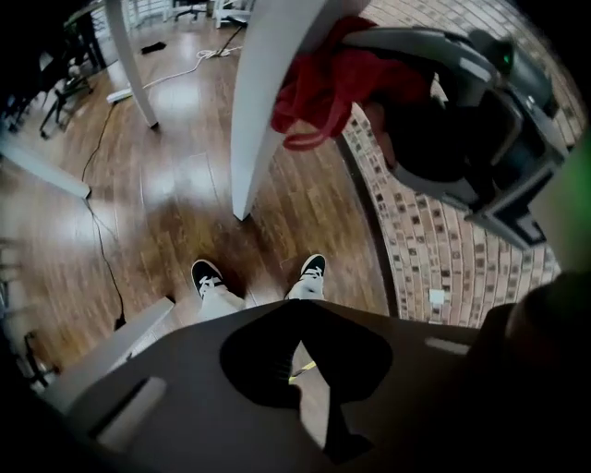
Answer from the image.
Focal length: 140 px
Question: Can you see whether the point at (203, 293) or the point at (283, 201) is farther from the camera? Use a full sentence.
Answer: Of the point at (203, 293) and the point at (283, 201), the more distant from the viewpoint is the point at (283, 201).

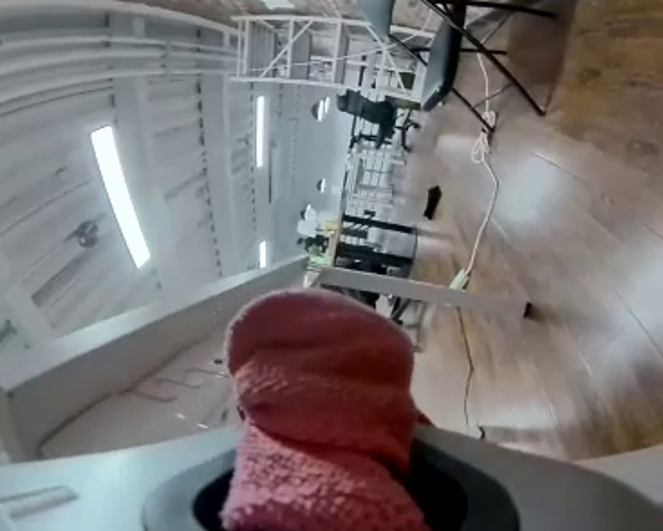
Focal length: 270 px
Question: Can you see whether the point at (197, 53) or the point at (568, 183) is farther from the camera? Use a full sentence.
Answer: Of the point at (197, 53) and the point at (568, 183), the more distant from the viewpoint is the point at (197, 53).

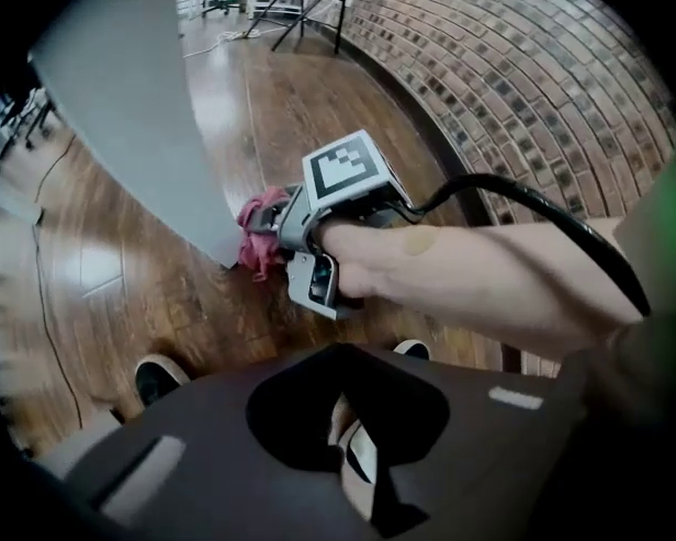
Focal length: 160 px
Question: Can you see whether the point at (384, 178) or the point at (344, 302) is farther from the camera? Use a full sentence.
Answer: Of the point at (384, 178) and the point at (344, 302), the more distant from the viewpoint is the point at (344, 302).

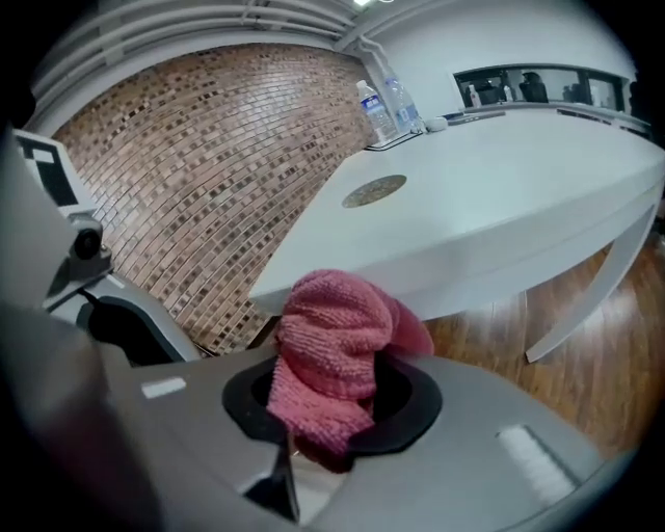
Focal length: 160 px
Question: Can you see whether the point at (300, 132) or the point at (193, 318) is farther from the camera? Use a full sentence.
Answer: Of the point at (300, 132) and the point at (193, 318), the more distant from the viewpoint is the point at (300, 132).

